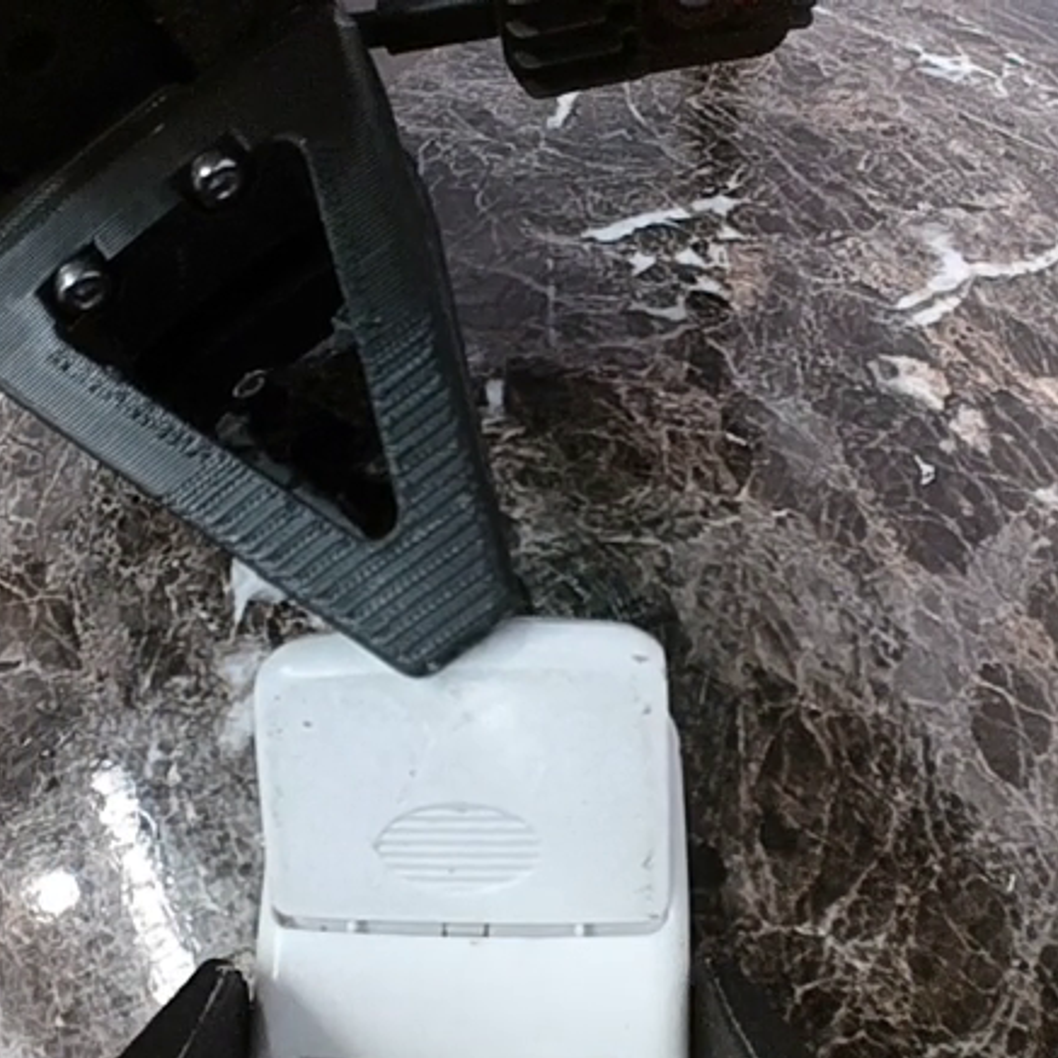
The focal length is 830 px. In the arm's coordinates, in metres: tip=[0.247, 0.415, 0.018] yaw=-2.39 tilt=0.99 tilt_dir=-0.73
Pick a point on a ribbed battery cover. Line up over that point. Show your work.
Ribbed battery cover: pixel (461, 785)
Where the gripper would land: (467, 1005)
Error right in the image ~ 0.001 m
Error up in the image ~ 0.025 m
Image right, in the arm's axes = (cos(yaw), sin(yaw)) = (cos(-2.39), sin(-2.39)) = (-0.731, -0.683)
Image up, in the arm's axes = (-sin(yaw), cos(yaw)) = (0.683, -0.731)
Move = error right * image right + error up * image up = 0.001 * (-0.731, -0.683) + 0.025 * (0.683, -0.731) = (0.016, -0.019) m
Goal = tip + move = (0.247, 0.415) + (0.016, -0.019) = (0.263, 0.396) m
Length of the move = sqrt(0.016**2 + (-0.019)**2) = 0.025 m
Lined up before moving (within 0.02 m)? 0.025 >= 0.02, so no
